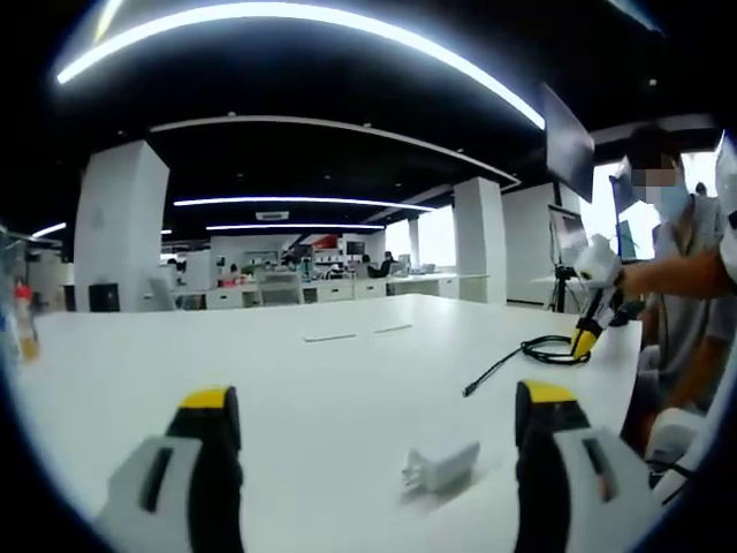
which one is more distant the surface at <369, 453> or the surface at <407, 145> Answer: surface at <407, 145>
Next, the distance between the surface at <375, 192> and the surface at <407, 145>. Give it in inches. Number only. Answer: 76.8
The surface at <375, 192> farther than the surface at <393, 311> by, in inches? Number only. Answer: 171.4
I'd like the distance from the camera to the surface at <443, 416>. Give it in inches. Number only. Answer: 9.2
